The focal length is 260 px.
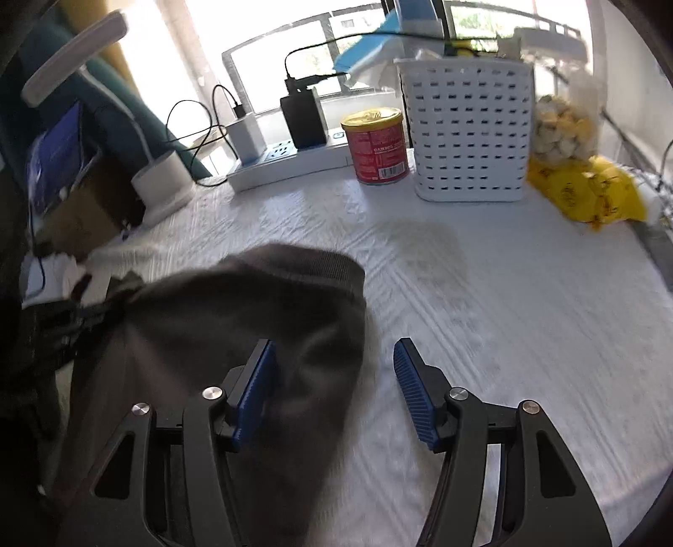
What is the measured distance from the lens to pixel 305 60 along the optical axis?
1286mm

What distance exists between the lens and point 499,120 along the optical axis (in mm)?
124

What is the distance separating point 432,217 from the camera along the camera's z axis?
0.18m

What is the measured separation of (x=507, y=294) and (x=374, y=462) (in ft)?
0.37

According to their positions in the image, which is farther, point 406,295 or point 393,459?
point 406,295

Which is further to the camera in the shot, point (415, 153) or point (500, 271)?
point (415, 153)

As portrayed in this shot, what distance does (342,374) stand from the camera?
0.12 meters

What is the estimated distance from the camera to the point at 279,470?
0.304 feet

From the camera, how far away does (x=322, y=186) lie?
25.2 centimetres

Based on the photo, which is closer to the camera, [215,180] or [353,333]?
[353,333]

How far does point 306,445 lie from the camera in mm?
100

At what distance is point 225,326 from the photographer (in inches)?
5.64

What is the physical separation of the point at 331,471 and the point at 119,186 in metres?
0.55

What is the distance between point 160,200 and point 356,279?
37.3 cm

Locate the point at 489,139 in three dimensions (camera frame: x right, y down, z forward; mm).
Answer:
(108, -93, 137)

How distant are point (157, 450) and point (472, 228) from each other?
20.9 cm

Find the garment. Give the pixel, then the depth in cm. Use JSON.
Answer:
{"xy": [253, 303], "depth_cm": 14.3}

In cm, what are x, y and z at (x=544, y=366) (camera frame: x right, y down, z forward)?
(10.6, 4.6, 9.3)
